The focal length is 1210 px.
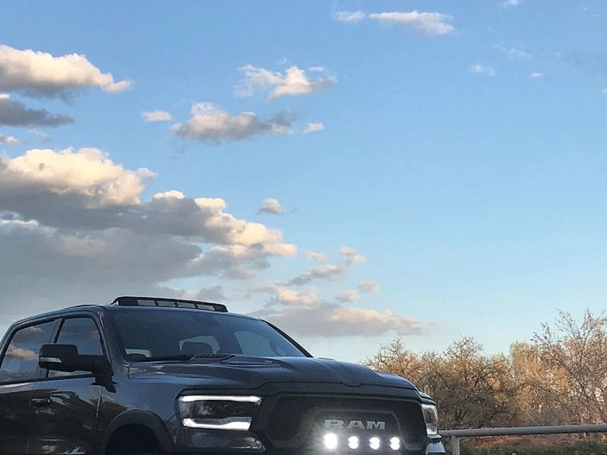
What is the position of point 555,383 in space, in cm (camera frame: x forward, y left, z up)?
(5909, -1208, -755)

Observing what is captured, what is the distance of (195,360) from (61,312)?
6.26ft

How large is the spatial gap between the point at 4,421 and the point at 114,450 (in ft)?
5.69

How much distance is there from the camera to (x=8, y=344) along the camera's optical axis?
1073 cm

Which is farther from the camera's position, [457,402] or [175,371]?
[457,402]

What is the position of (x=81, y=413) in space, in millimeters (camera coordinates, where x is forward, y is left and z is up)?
(8992, 1673, -1402)

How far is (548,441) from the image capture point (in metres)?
36.2

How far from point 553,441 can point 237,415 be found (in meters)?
29.5

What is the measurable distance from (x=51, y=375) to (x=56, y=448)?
28.0 inches

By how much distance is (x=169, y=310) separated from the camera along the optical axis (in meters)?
9.93

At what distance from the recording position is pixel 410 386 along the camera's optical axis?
8716 mm

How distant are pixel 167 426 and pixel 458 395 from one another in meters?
51.2

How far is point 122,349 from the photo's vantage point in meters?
9.09

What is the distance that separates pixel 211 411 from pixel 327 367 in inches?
37.7

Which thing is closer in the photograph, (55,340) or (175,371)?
(175,371)

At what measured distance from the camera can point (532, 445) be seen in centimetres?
3674

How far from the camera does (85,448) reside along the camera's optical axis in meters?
8.86

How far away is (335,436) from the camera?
26.3 ft

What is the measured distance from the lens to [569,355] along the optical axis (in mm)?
58860

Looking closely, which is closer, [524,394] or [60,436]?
[60,436]

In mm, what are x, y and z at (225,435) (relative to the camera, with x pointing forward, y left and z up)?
(7833, 505, -1359)

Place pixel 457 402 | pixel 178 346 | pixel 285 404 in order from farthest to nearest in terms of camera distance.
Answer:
pixel 457 402 → pixel 178 346 → pixel 285 404

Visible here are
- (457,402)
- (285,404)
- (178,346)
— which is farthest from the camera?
(457,402)
